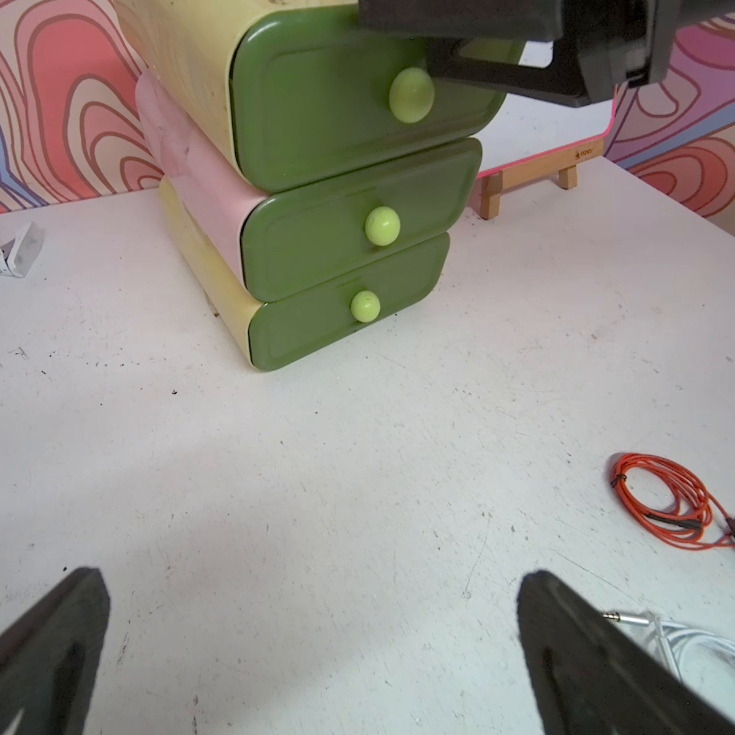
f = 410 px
move to the top drawer @ (x=343, y=94) in tool frame = 0.011m right / 0.106m up / 0.178m forward
